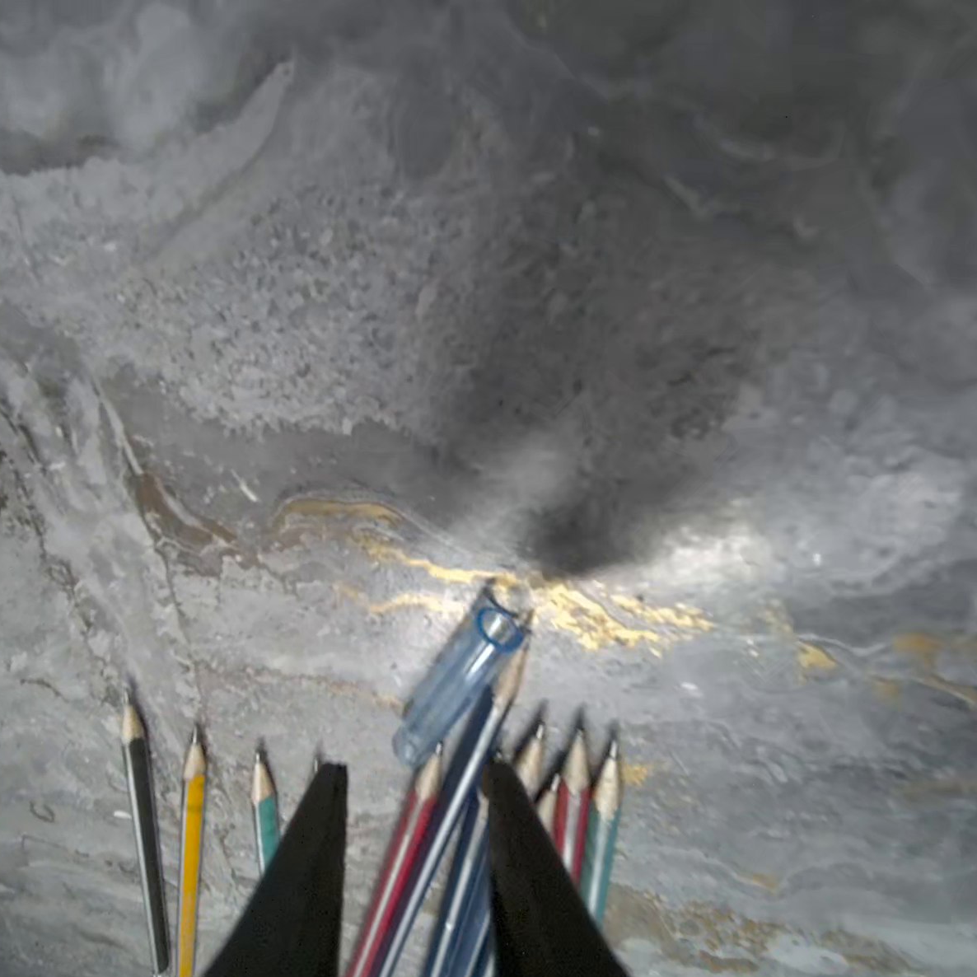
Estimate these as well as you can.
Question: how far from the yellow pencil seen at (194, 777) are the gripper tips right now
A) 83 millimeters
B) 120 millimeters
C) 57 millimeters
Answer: B

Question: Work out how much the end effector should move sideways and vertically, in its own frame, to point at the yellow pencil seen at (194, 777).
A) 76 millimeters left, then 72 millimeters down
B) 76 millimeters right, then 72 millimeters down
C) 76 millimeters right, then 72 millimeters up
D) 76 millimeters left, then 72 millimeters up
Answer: A

